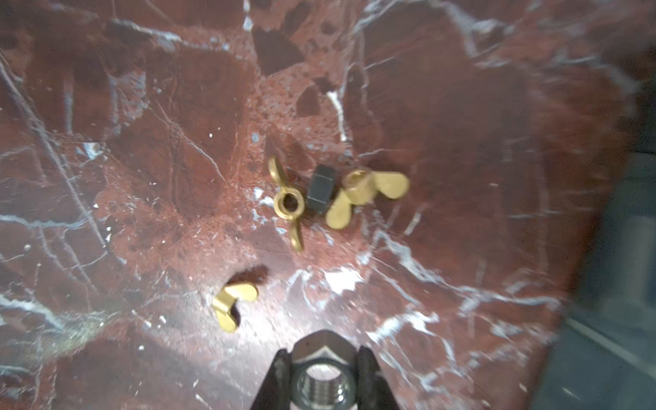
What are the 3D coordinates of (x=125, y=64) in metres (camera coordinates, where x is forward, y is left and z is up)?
(0.153, 0.121, 0.078)

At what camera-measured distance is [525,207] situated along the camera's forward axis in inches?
5.81

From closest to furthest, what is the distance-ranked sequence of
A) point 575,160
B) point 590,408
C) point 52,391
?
point 590,408 → point 575,160 → point 52,391

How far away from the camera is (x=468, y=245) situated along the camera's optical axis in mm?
151

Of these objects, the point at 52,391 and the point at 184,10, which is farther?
the point at 52,391

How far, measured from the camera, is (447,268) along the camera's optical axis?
0.153 meters

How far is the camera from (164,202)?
15.9 centimetres

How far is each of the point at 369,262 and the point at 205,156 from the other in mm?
115

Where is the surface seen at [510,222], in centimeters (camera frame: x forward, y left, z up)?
(14.9, -10.4, -0.9)

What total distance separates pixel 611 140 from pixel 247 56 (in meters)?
0.204

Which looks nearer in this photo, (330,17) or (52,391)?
(330,17)

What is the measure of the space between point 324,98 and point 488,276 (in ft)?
0.445

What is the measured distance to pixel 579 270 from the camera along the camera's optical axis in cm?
14.8

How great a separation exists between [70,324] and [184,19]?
0.200 metres

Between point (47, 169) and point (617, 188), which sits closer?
point (617, 188)

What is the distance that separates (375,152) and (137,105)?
145 mm

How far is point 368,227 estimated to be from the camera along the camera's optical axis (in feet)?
0.502

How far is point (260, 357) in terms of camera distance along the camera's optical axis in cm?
16.4

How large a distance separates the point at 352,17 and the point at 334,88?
0.118ft

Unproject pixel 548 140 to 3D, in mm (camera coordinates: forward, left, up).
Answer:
(144, -120, 33)

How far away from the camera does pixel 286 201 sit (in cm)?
15.1

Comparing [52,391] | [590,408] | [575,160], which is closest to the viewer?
[590,408]

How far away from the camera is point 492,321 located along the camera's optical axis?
15.4 centimetres
